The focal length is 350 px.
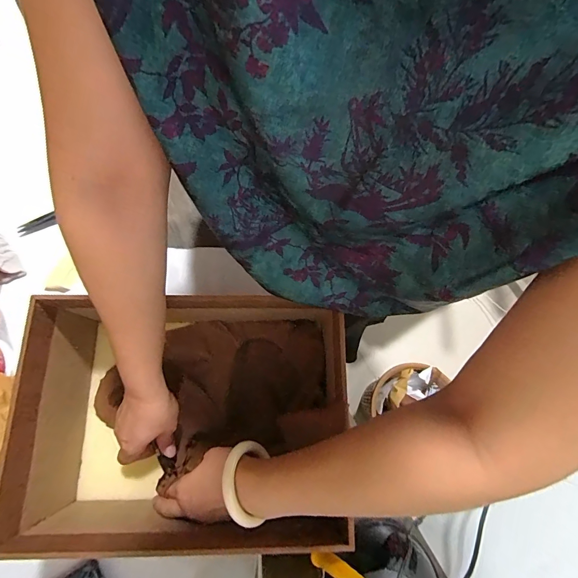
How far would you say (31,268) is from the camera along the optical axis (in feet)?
1.923

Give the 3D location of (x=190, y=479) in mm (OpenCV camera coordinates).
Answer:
(-108, 208, 385)

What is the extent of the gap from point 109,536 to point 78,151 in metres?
0.371

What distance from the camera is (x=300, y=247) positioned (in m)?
0.343

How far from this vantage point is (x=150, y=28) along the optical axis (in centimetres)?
18.1

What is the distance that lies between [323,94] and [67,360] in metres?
0.445

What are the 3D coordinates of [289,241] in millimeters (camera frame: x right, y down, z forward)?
(1, -45, 336)

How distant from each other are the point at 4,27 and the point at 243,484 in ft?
3.244

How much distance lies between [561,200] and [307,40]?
0.449 ft

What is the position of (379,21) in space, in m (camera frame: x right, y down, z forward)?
(0.038, -0.113, 0.148)

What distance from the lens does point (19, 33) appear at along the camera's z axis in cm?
74.0

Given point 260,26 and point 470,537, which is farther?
point 470,537

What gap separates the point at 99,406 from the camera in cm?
49.5

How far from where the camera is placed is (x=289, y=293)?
0.372 metres

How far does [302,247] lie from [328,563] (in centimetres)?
33.0

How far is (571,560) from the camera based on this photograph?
504 mm

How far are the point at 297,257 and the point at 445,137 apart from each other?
0.205m

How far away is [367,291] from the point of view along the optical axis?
0.366 meters

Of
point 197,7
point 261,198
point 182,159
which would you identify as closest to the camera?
point 197,7

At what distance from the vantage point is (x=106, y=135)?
0.744ft

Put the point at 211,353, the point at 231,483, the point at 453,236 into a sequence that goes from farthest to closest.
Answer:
the point at 211,353 → the point at 231,483 → the point at 453,236

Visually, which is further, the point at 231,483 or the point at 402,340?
the point at 402,340

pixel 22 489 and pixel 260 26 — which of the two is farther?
pixel 22 489
